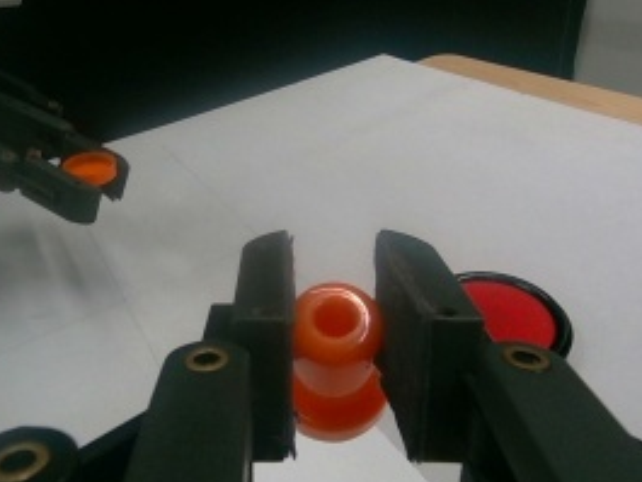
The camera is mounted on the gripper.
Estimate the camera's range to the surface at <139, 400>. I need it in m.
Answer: 0.239
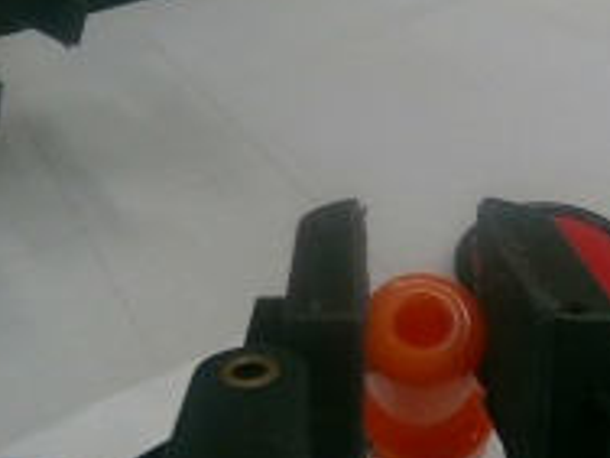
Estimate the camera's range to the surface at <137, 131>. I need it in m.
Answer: 0.381
